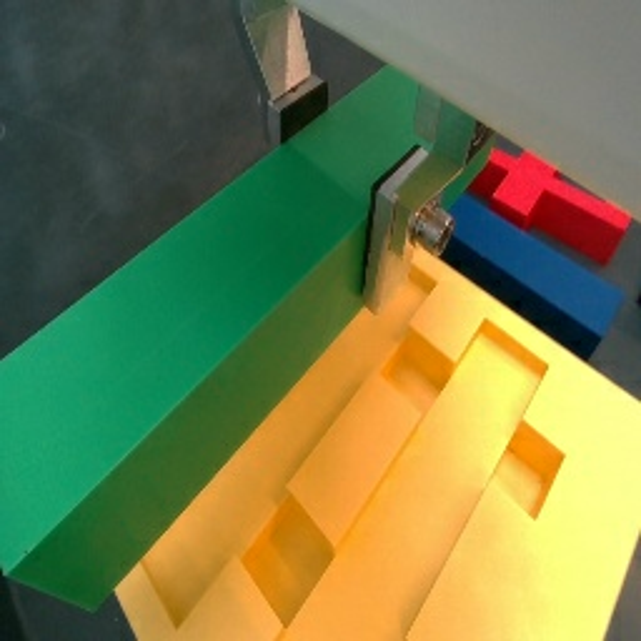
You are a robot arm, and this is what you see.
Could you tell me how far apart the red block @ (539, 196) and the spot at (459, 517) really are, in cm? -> Approximately 22.8 cm
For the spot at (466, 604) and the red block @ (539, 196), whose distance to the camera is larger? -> The red block @ (539, 196)
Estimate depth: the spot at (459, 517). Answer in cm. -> Approximately 19.3 cm
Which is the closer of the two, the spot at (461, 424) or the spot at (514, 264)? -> The spot at (461, 424)
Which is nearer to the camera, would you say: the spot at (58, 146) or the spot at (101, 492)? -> The spot at (101, 492)
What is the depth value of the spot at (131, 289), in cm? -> Approximately 10.1 cm
